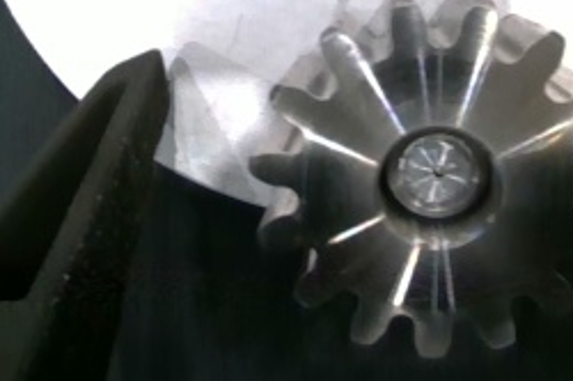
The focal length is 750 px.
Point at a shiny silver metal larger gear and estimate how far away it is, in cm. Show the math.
Pixel: (438, 164)
Edges: (382, 337), (492, 6)
Size in the image = sqrt((492 - 382)**2 + (337 - 6)**2) = 349 px
True size ~ 5.1 cm
Distance = focal length * true size / size in the image = 750 * 5.1 / 349 = 11.0 cm
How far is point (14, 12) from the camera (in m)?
0.128
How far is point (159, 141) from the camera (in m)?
0.123
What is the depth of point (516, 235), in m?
0.103
